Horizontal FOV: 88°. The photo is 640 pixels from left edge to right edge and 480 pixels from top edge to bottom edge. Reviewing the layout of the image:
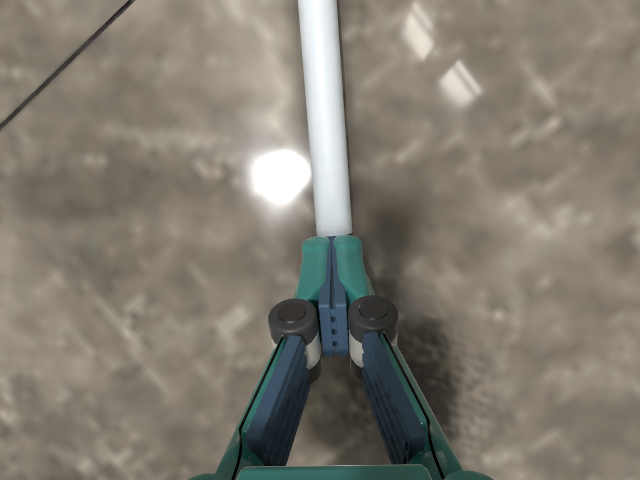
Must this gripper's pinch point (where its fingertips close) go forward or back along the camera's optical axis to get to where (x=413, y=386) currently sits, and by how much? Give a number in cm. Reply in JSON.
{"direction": "back", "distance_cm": 5.8}

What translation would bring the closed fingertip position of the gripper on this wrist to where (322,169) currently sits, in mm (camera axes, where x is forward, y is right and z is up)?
(3, -4, 45)

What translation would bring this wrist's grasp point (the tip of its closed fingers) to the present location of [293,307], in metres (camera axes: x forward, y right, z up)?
(-0.034, -0.014, -0.005)

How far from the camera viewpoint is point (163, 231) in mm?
160

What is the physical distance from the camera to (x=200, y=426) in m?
0.171

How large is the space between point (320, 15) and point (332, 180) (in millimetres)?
64

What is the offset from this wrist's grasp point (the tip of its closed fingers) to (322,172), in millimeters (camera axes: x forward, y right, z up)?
(3, -4, 44)

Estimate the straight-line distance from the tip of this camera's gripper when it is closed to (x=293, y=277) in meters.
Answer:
0.031

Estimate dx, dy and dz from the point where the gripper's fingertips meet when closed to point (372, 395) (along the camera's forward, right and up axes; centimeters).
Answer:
(-4.4, 0.9, -2.7)

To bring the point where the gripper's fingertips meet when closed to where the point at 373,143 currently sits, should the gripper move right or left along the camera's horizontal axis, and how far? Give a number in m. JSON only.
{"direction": "right", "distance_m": 0.019}

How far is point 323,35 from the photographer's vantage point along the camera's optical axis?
0.132 meters

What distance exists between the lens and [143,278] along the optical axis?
6.42 inches

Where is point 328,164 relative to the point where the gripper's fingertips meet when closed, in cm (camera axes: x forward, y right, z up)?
(0.2, -0.2, 4.7)

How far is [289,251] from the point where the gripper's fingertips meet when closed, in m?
0.032

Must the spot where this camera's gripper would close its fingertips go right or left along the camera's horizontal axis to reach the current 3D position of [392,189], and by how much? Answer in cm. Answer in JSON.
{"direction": "right", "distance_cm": 2.8}

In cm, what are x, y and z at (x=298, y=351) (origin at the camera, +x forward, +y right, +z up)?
(9.1, -0.6, -3.1)

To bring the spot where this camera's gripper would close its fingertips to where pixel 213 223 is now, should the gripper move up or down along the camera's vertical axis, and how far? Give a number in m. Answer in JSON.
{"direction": "up", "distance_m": 0.023}

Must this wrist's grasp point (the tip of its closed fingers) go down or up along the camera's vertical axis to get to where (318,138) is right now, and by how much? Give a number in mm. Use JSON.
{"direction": "up", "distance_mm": 57}
